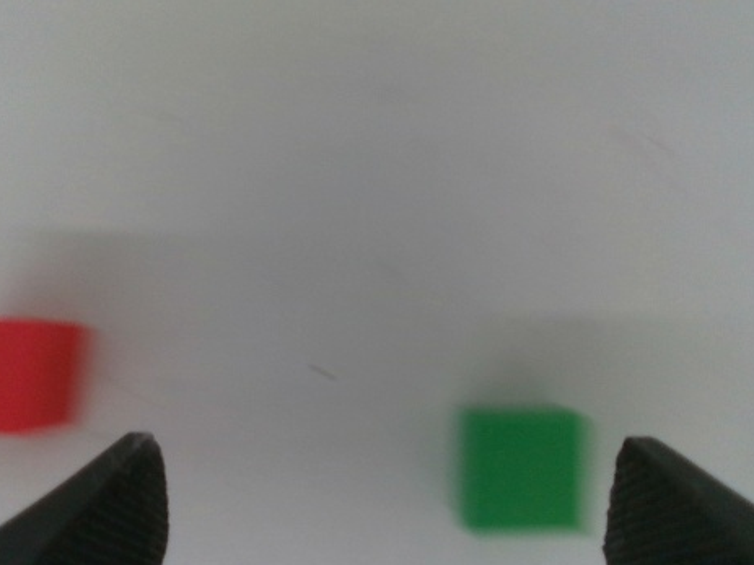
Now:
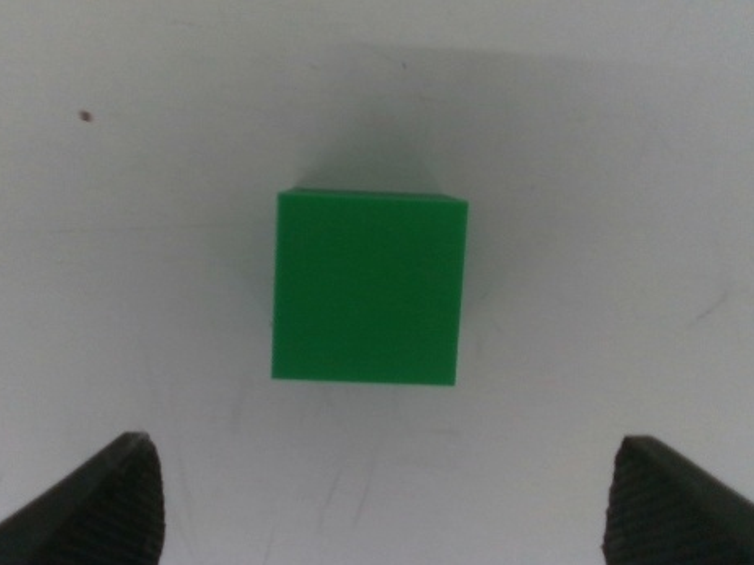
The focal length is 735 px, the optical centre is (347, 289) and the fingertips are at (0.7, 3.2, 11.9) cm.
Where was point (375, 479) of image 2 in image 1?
out of view
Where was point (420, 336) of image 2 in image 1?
[551, 494]
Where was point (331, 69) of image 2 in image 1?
[481, 333]
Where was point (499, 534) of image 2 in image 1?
out of view
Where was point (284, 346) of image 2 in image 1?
[471, 507]
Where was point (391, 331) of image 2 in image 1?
[534, 492]
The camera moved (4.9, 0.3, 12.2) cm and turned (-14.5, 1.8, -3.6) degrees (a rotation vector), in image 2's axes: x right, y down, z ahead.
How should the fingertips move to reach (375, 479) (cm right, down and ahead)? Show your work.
In image 1: out of view, so can't triangulate
Depth by eye ≈ 25.5 cm
Right of the camera = (x - centre x) × depth / focal length = (375 - 347) × 25.5 / 735 = 1.0 cm
Down from the camera = (y - centre y) × depth / focal length = (479 - 289) × 25.5 / 735 = 6.6 cm
Offset = (right, down, depth) - fingertips = (1.0, 6.6, 25.5) - (0.7, 3.2, 11.9) = (0.3, 3.4, 13.6) cm
Between the fingers? no
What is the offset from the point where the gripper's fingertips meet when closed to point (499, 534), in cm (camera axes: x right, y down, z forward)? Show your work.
In image 1: out of view, so can't triangulate
Depth by eye ≈ 25.9 cm
Right of the camera = (x - centre x) × depth / focal length = (499 - 347) × 25.9 / 735 = 5.4 cm
Down from the camera = (y - centre y) × depth / focal length = (534 - 289) × 25.9 / 735 = 8.6 cm
Offset = (right, down, depth) - fingertips = (5.4, 8.6, 25.9) - (0.7, 3.2, 11.9) = (4.7, 5.4, 14.0) cm
Between the fingers? no
